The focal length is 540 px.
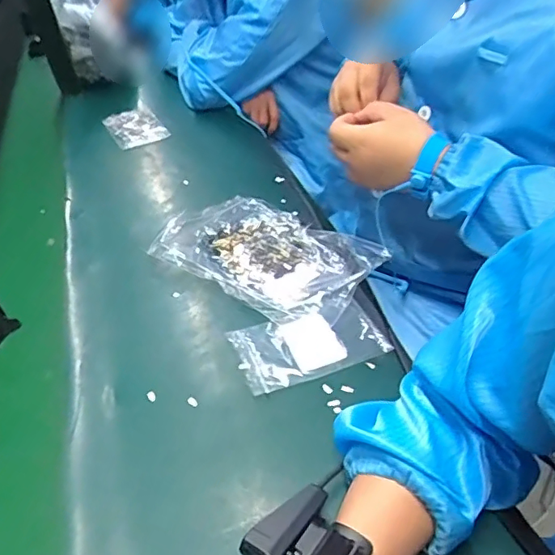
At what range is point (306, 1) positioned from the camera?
96.0 cm

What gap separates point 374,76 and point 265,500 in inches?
19.30

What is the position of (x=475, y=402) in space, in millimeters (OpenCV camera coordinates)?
(132, 83, 358)

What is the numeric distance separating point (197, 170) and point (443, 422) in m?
0.598

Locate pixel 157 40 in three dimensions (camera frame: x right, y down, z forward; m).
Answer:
(-0.285, -0.563, 1.273)

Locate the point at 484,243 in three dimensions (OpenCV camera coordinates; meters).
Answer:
(0.212, -0.034, 0.549)

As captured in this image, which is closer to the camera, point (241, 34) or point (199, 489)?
point (199, 489)

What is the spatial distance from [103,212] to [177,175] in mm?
139

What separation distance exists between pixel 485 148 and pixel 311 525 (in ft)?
1.309

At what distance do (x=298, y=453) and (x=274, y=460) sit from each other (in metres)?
0.022

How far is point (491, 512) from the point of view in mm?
399

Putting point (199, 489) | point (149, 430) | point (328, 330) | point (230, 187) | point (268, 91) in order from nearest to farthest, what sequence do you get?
1. point (199, 489)
2. point (149, 430)
3. point (328, 330)
4. point (230, 187)
5. point (268, 91)

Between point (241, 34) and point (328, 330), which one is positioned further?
point (241, 34)

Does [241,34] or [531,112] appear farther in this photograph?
[241,34]

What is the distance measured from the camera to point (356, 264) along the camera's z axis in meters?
0.620

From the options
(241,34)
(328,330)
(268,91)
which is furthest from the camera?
(268,91)

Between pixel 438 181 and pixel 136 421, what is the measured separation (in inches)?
15.02

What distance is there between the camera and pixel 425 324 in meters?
0.698

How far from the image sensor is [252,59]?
100.1 cm

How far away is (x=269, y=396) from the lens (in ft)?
1.654

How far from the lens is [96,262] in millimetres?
686

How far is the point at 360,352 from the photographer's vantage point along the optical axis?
0.539 metres

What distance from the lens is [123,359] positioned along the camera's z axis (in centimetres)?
55.3
